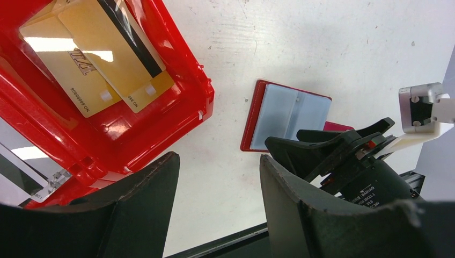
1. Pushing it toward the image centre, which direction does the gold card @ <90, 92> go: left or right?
right
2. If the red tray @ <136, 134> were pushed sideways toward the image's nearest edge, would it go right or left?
left
